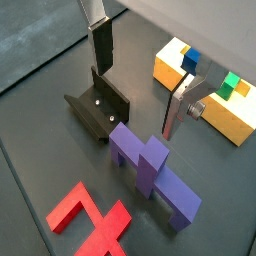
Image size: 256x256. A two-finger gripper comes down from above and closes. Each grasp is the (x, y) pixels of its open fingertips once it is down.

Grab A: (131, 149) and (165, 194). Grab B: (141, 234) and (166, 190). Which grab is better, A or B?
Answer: A

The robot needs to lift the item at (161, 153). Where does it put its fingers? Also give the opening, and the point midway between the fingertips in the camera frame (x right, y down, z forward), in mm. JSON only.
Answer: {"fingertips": [[133, 170], [168, 157]], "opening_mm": 57, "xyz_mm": [40, 41, 239]}

